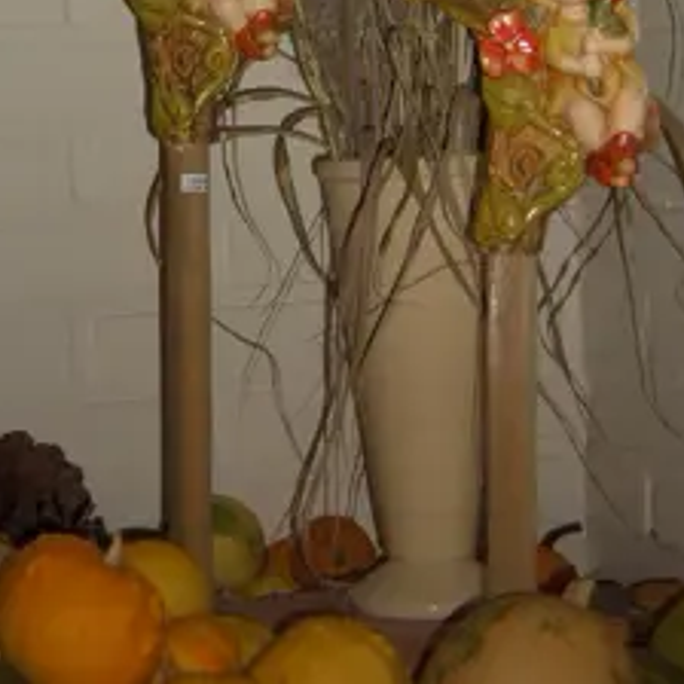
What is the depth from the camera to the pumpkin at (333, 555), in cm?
230.0
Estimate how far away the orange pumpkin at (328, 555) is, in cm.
230.0
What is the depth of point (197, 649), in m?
1.975
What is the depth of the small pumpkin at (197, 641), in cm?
200.0
